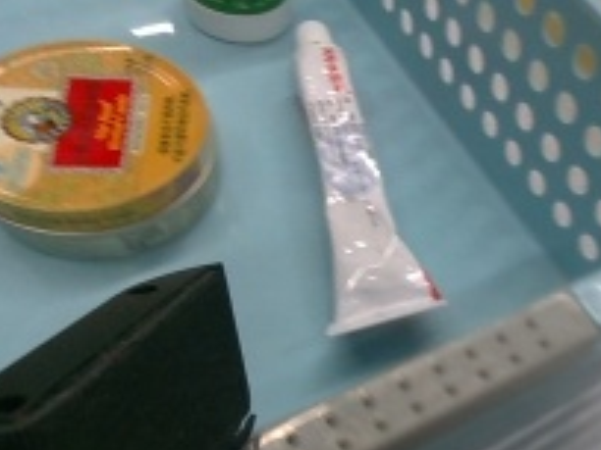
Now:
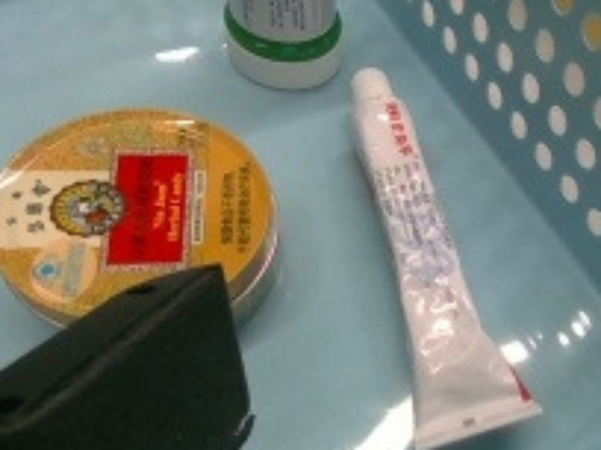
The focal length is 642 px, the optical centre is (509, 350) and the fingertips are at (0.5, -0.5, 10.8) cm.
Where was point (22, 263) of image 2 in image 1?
out of view
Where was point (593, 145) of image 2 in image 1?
[504, 77]
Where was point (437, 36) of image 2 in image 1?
out of view
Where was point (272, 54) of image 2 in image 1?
[224, 7]
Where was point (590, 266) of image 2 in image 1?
[511, 196]
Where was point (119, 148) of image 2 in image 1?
[70, 72]
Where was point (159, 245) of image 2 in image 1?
[101, 152]
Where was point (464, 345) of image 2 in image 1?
[381, 251]
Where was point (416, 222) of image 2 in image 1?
[343, 146]
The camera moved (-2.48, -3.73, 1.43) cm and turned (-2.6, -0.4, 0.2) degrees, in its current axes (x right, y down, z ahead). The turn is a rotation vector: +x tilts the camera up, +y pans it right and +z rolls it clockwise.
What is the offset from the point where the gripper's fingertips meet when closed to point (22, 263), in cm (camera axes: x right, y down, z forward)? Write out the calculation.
Match in image 1: out of view, so can't triangulate
Estimated depth ~ 15.7 cm
Right of the camera ~ -12.1 cm
Down from the camera ~ -2.2 cm
Offset = (right, down, depth) - fingertips = (-12.1, -2.2, 15.7) - (0.5, -0.5, 10.8) = (-12.6, -1.7, 4.9) cm
Would closing now pinch that exact spot? no
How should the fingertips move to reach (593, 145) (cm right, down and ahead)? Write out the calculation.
Match in image 1: (504, 77)
Lens distortion: small
Corrected for the turn = (504, 77) rotated by (2.6, 0.4, -0.2) degrees = (507, 42)
Shift in y = 42 - 145 = -103 px
Pixels from centre = 42 - 350 = -308 px
Depth = (focal length * move down - pixels from centre * move ahead) / shift = (642 * (-3.73) - (-308) * 1.43) / (-103) = (-2394.66 - (-440.44)) / (-103) = -1954.22 / (-103) = 19.0 cm
Right of the camera = (x - centre x) * depth / focal length = (593 - 509) * 19.0 / 642 = 2.5 cm
Down from the camera = (y - centre y) * depth / focal length = (145 - 350) * 19.0 / 642 = -6.1 cm
Offset = (right, down, depth) - fingertips = (2.5, -6.1, 19.0) - (0.5, -0.5, 10.8) = (2.0, -5.6, 8.2) cm
Would closing now pinch that exact spot? no
